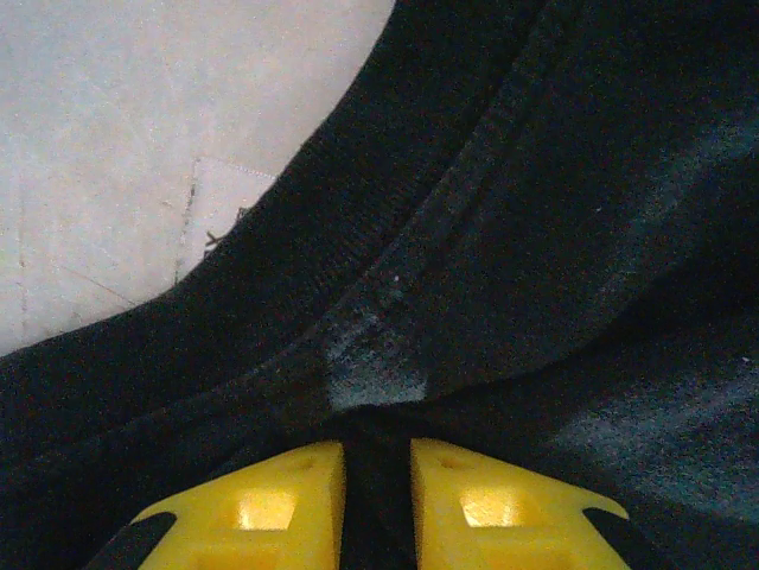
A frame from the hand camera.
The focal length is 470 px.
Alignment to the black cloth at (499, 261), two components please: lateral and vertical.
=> right: 21 mm, up: 40 mm
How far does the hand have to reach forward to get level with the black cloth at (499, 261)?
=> 7 mm
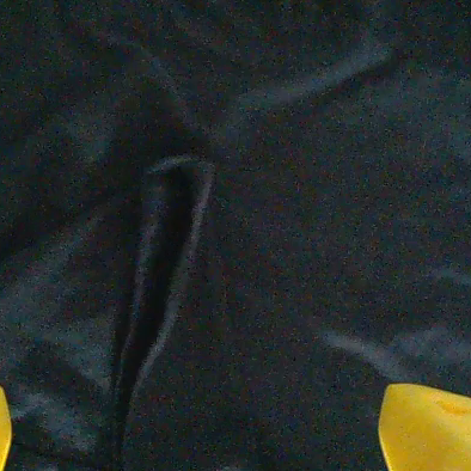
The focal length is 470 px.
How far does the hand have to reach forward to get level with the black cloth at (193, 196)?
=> 140 mm
